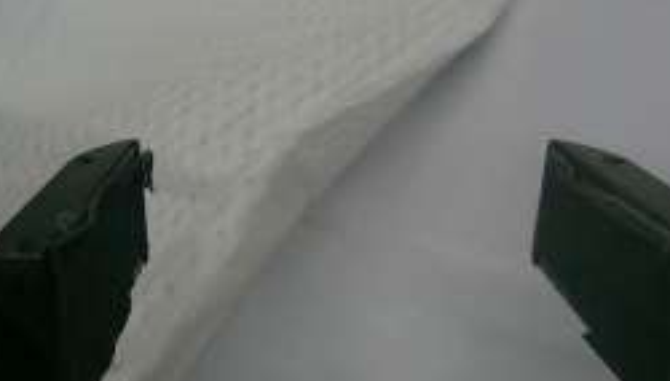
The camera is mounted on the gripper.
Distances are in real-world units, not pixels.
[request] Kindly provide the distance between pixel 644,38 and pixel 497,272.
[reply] 3 in
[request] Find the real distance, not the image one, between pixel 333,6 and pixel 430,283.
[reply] 4 in
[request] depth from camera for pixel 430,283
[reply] 6 in
